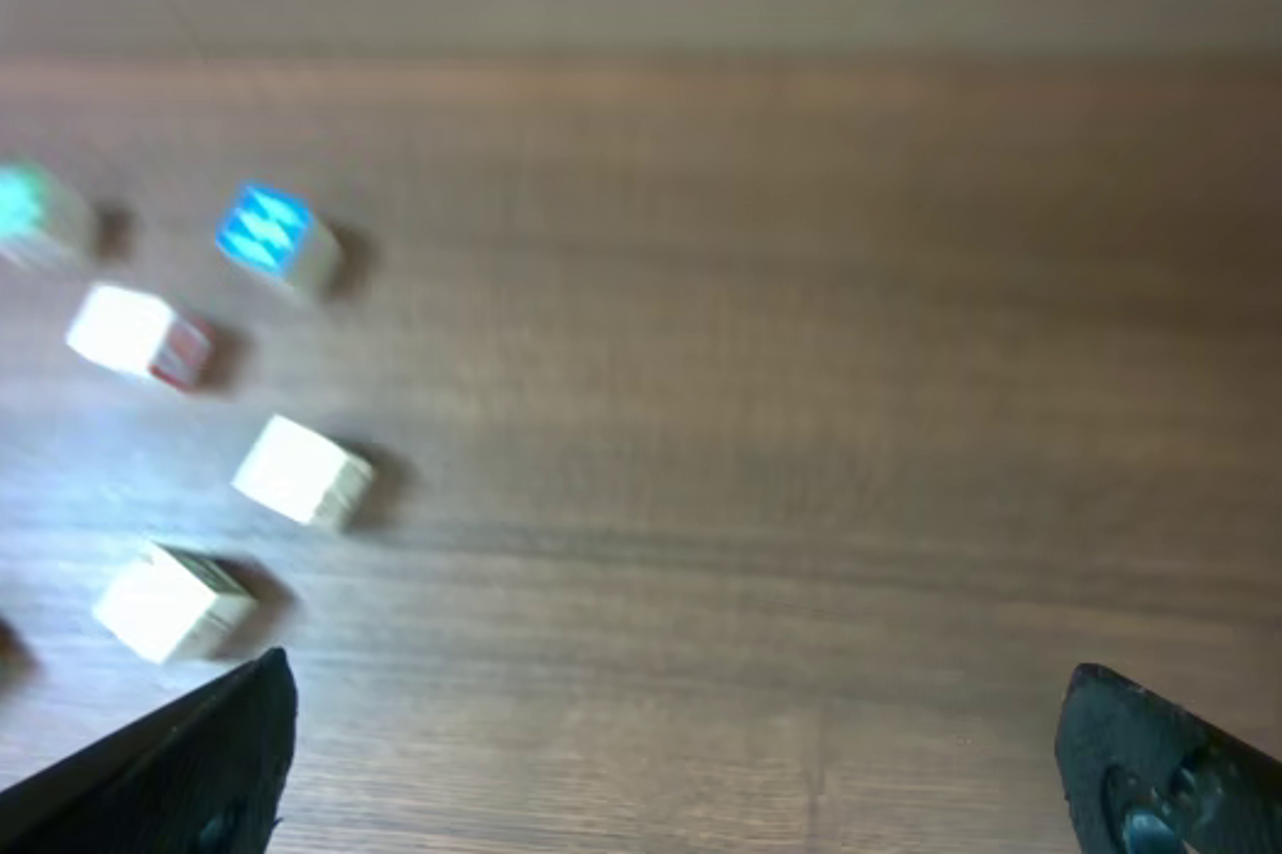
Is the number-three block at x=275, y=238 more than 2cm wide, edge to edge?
yes

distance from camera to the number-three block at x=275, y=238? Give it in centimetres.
The z-distance from the camera to the number-three block at x=275, y=238 is 32.1cm.

